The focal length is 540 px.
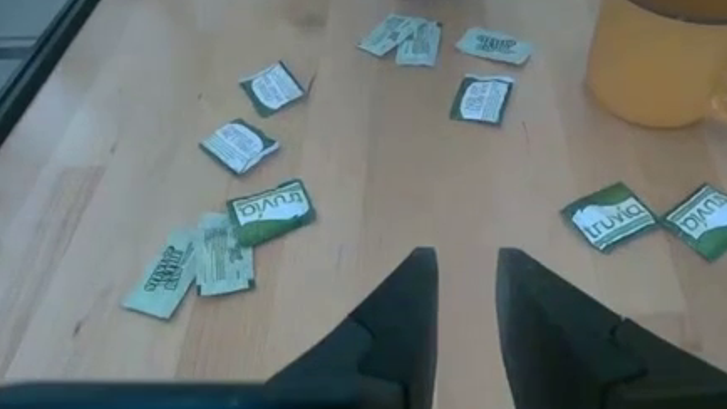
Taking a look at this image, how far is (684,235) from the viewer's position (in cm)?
31.2

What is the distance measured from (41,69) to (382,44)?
28.8cm

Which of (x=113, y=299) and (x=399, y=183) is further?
(x=399, y=183)

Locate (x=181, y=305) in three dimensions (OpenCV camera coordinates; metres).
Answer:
(-0.103, 0.058, 0.322)

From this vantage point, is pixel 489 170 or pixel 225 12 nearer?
pixel 489 170

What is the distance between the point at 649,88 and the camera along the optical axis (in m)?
0.347

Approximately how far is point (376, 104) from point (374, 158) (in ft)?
0.182

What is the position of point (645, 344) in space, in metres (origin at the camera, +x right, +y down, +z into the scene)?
(0.036, 0.018, 0.066)

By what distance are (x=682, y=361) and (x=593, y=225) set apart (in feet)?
0.922

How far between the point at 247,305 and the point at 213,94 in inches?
7.81

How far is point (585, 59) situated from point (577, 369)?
41.4 cm

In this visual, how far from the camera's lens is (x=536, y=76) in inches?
16.48

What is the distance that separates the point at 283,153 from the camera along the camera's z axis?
0.393 m

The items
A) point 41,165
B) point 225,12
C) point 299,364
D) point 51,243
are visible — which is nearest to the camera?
point 299,364

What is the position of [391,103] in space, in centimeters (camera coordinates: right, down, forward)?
(2.2, -7.8, 41.6)

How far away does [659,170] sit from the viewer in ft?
1.143

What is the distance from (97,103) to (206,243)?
0.610ft

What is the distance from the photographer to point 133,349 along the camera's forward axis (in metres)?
0.308

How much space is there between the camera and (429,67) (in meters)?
0.437

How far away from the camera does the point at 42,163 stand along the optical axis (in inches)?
16.06

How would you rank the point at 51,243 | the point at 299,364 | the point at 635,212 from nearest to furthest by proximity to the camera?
the point at 299,364
the point at 635,212
the point at 51,243

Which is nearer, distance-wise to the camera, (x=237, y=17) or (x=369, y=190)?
(x=369, y=190)

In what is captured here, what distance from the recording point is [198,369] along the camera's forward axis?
0.972 ft
